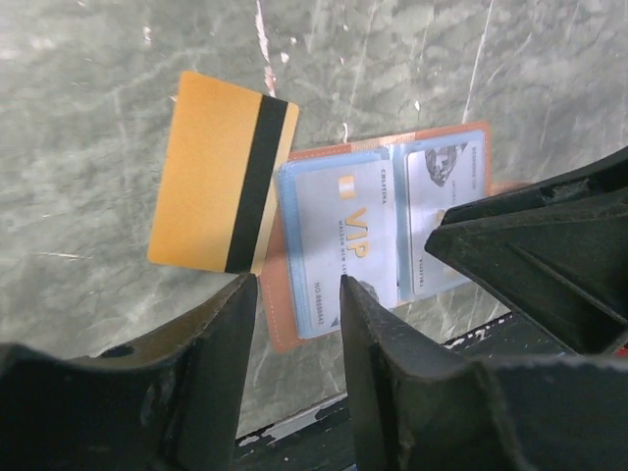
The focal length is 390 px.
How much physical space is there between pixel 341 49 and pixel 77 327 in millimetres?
178

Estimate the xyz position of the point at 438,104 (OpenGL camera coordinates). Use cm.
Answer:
(7.2, 7.7, -22.1)

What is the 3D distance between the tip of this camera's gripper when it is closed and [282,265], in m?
0.051

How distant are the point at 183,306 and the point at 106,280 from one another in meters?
0.036

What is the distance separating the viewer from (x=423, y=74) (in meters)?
0.212

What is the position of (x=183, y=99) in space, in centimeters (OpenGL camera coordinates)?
(-5.5, 5.9, -16.3)

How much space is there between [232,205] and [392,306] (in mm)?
109

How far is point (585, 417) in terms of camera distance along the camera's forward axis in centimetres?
3.1

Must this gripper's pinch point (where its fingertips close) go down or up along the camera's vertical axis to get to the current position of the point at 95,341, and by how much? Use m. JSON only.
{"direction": "down", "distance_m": 0.028}

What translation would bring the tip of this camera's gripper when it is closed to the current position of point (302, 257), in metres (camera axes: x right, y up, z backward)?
(-0.006, 0.009, -0.044)

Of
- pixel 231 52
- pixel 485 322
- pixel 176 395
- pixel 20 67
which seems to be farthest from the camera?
pixel 485 322

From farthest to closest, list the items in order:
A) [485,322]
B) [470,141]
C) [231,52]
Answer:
[485,322] → [470,141] → [231,52]

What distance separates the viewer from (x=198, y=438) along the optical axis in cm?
7.6

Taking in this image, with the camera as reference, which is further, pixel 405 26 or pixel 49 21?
pixel 405 26

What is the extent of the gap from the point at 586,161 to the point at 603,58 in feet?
0.238

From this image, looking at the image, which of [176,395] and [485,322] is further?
[485,322]

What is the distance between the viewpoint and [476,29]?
220mm

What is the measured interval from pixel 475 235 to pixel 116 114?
0.514 feet

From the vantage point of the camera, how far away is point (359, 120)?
0.202 m

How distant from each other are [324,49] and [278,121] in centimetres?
4.3

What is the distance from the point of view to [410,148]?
210 millimetres

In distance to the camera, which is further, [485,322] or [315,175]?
[485,322]

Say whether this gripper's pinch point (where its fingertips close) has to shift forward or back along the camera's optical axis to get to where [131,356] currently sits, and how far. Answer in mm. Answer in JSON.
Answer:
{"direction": "back", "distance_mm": 78}

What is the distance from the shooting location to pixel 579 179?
162 mm

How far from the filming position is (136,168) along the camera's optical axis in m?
0.162

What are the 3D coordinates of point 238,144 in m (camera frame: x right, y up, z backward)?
(-0.034, 0.043, -0.176)

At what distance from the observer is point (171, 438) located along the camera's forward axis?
0.064 m
